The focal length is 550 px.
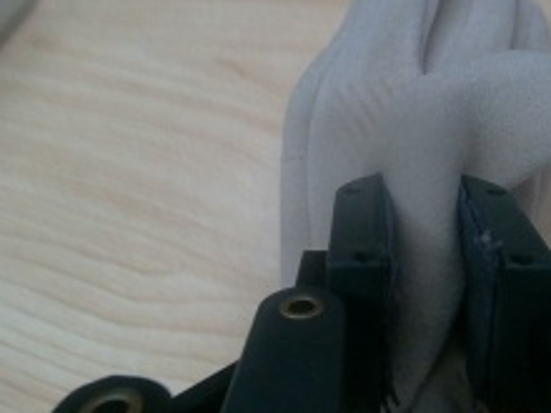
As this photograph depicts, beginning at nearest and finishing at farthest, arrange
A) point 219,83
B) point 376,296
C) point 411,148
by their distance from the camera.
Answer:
point 376,296 → point 411,148 → point 219,83

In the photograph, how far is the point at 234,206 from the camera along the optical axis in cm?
20.1

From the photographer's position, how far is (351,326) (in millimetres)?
77

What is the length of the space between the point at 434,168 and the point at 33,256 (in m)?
0.168

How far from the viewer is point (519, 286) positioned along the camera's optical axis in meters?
0.072

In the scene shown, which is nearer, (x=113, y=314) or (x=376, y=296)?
(x=376, y=296)

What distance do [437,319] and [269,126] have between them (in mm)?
135

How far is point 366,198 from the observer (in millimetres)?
96

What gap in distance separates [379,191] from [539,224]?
0.083 meters

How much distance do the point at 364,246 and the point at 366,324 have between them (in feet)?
0.037

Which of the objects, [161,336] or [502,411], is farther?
[161,336]

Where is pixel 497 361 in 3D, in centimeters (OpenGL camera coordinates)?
(3.3, -2.3, -7.6)

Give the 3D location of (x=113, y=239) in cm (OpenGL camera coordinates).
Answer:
(-5.8, -1.2, -21.3)

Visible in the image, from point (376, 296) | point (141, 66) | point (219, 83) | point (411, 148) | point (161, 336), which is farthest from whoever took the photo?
point (141, 66)

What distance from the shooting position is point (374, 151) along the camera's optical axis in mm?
126

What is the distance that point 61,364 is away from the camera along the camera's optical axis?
193 mm

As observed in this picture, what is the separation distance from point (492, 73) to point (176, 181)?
130mm

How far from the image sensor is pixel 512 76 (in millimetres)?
123

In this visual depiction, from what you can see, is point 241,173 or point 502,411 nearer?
point 502,411

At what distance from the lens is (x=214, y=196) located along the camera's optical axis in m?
0.206

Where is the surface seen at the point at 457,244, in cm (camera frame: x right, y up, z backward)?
(3.4, -0.7, -9.9)

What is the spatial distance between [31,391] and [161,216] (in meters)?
0.070

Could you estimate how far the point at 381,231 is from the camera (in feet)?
0.277
